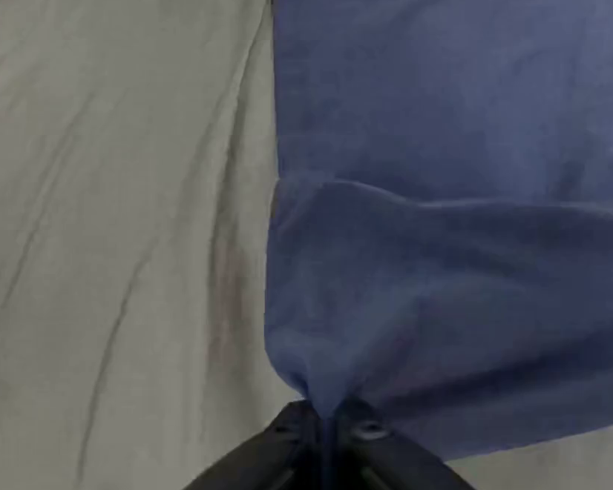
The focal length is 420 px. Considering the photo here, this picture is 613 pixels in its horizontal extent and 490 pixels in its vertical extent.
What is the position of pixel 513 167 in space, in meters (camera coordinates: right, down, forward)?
(0.103, -0.038, 0.191)

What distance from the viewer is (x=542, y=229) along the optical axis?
0.167 meters

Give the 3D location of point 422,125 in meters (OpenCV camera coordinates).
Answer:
(0.059, -0.061, 0.205)

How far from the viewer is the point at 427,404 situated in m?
0.140

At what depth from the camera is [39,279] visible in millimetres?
183

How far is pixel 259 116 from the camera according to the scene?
0.219 m

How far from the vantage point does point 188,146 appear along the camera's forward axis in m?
0.212

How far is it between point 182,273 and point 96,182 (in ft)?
0.259

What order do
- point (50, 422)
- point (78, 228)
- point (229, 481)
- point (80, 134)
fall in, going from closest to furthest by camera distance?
1. point (229, 481)
2. point (50, 422)
3. point (78, 228)
4. point (80, 134)

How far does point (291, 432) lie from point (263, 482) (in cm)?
1.8

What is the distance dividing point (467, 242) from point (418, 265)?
0.082 ft

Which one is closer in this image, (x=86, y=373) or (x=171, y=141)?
(x=86, y=373)

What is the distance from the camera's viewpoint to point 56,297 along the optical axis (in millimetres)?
178

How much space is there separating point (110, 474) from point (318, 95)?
0.686ft

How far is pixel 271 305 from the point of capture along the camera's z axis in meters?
0.168

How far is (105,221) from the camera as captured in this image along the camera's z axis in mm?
196

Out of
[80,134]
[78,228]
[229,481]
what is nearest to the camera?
[229,481]

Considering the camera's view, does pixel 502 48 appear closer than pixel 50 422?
No

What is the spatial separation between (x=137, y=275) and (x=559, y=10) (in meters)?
0.333

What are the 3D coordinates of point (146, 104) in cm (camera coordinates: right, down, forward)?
(-9.5, -8.2, 23.1)

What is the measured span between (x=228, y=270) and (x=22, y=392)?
114 mm

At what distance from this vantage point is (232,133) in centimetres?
21.4

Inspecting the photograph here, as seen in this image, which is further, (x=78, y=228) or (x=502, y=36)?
(x=502, y=36)
